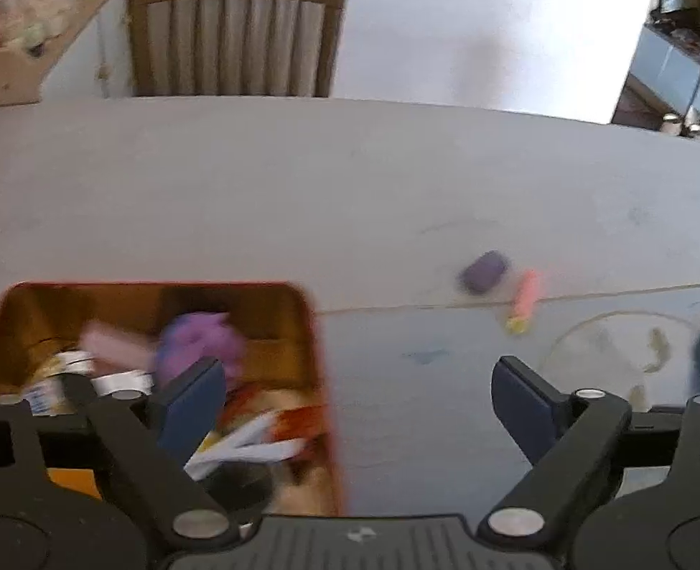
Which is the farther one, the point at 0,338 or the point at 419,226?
the point at 419,226

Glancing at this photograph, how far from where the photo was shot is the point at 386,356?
347mm

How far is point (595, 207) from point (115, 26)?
86.0 cm

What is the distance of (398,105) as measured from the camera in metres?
0.586

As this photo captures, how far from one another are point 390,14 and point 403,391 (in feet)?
3.407

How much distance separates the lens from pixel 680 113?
239.1 cm

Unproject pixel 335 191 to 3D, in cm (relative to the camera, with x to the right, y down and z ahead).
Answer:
(-1.3, -8.1, 46.1)

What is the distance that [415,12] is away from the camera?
3.662ft

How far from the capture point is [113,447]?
0.266 ft

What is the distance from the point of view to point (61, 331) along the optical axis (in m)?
0.298

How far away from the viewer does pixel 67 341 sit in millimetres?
304

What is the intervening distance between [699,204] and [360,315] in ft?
1.460

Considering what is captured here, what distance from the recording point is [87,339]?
0.877 feet

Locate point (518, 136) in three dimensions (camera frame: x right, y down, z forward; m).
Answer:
(0.190, -0.165, 0.571)

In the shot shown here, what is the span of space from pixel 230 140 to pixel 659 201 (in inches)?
18.19

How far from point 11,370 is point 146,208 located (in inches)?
7.63

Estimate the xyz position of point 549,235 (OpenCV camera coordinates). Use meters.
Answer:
(0.177, -0.042, 0.453)

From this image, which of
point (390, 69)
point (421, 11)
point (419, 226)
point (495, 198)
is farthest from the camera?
point (390, 69)

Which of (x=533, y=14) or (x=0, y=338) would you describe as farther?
(x=533, y=14)

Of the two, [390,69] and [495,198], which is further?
[390,69]

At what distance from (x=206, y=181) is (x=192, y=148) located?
0.191ft

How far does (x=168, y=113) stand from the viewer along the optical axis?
527mm

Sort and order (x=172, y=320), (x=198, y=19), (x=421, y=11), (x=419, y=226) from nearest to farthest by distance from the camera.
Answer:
(x=172, y=320) < (x=419, y=226) < (x=198, y=19) < (x=421, y=11)
